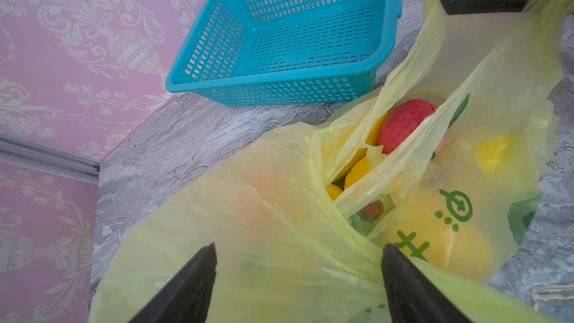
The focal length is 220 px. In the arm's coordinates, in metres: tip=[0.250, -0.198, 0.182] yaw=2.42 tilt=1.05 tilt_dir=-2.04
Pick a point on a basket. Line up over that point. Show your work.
Basket: pixel (291, 38)
Where the gripper would land: (361, 263)
Error right in the image ≈ -0.079 m
Error up in the image ≈ 0.365 m
Image right, in the arm's axes = (cos(yaw), sin(yaw)) = (cos(2.42), sin(2.42)) = (-0.751, 0.661)
Image up, in the arm's axes = (-sin(yaw), cos(yaw)) = (-0.661, -0.751)
Move = error right · image right + error up · image up = -0.079 · (-0.751, 0.661) + 0.365 · (-0.661, -0.751) = (-0.182, -0.326) m
New position = tip + move = (0.250, -0.198) + (-0.182, -0.326) = (0.068, -0.524) m
Distance to move = √((-0.182)² + (-0.326)²) = 0.373 m
Lined up already (within 0.02 m)? 0.373 ≥ 0.02, so no
